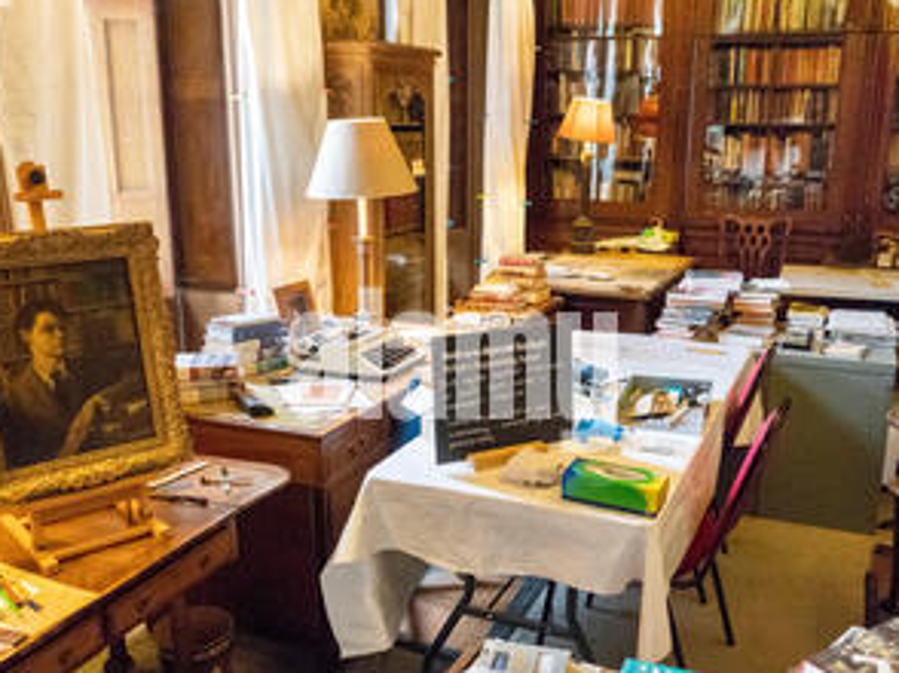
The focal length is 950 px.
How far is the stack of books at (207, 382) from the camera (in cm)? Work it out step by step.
Edges: (176, 378), (239, 378)
Real size: about 19.1 cm
Size in the image = 239 - 176 = 63 px
Distance = focal length * real size / size in the image = 950 * 19.1 / 63 = 288.0 cm
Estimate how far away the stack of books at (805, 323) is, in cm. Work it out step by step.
Edges: (806, 303), (798, 350)
Real size: about 20.0 cm
Size in the image = sqrt((806 - 798)^2 + (350 - 303)^2) = 48 px
Distance = focal length * real size / size in the image = 950 * 20.0 / 48 = 395.8 cm
